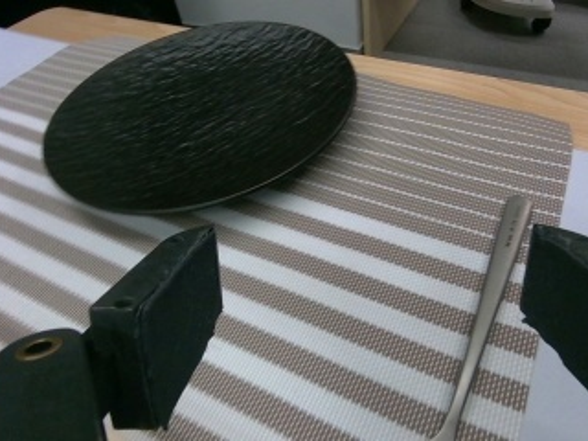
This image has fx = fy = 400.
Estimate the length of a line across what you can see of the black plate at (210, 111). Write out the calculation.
True size ≈ 20.0 cm
Edges: (49, 171), (349, 64)
Size in the image = √((349 - 49)² + (171 - 64)²) = 319 px
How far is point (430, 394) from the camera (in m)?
0.160
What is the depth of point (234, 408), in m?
0.163
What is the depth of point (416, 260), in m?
0.201
